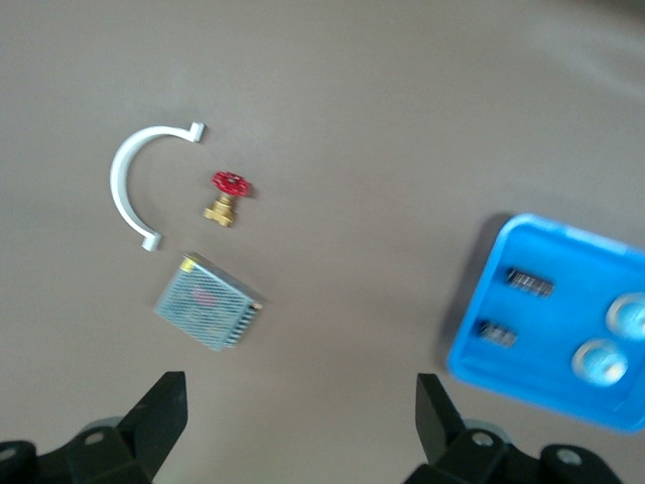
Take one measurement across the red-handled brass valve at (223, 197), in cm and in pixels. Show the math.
Physical size ≈ 7.5 cm
Endpoints: (212, 220), (235, 174)
Apparent size = √((235 − 212)² + (220 − 174)²) = 51 px
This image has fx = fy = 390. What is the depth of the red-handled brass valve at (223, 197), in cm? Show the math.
Distance = focal length × physical size / apparent size = 390 × 7.5 / 51 = 57.4 cm
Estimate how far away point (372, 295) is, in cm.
60.0
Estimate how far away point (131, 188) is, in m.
0.58
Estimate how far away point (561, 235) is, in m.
0.55
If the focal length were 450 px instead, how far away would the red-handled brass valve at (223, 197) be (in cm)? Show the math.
Distance = focal length × physical size / apparent size = 450 × 7.5 / 51 = 66.2 cm
